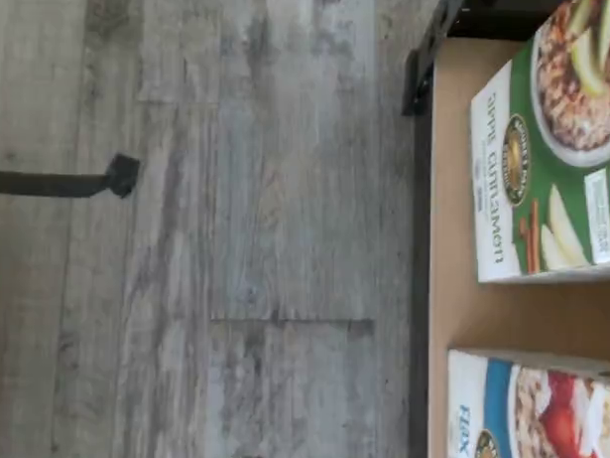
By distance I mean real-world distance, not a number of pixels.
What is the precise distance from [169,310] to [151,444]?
0.102 metres

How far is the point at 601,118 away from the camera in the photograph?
242 mm

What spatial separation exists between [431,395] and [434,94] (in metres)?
0.206

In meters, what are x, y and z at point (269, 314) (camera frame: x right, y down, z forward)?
(-0.029, 0.068, 0.476)

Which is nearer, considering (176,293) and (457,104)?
(457,104)

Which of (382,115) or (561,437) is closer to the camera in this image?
(561,437)

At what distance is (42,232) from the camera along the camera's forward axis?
48.8cm

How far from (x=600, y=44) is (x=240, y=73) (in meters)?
0.321

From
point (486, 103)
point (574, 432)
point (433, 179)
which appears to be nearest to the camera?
point (574, 432)

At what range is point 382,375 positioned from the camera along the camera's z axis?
0.469 m

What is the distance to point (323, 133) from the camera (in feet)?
1.640

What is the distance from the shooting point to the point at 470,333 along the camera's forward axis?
0.397 meters

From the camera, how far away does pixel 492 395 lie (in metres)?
0.306

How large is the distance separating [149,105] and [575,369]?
388mm

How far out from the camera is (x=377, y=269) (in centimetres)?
48.2

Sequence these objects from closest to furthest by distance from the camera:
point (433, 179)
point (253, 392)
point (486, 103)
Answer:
point (486, 103) → point (433, 179) → point (253, 392)

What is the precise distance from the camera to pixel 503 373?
29.6cm

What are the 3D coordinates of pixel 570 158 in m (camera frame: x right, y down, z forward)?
(0.118, -0.031, 0.267)

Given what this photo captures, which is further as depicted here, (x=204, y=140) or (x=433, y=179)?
(x=204, y=140)

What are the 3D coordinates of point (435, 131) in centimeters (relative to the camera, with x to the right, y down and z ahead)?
(9.1, -6.8, 41.8)

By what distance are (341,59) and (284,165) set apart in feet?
0.342

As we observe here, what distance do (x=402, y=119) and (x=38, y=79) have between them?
307 mm

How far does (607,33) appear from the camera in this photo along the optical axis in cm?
24.0
